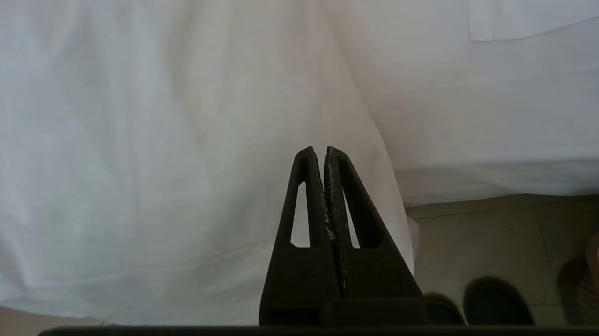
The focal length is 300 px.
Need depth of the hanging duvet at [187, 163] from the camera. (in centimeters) 15.9
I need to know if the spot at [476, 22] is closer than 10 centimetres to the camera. no
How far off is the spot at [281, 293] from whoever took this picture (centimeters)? 7.3
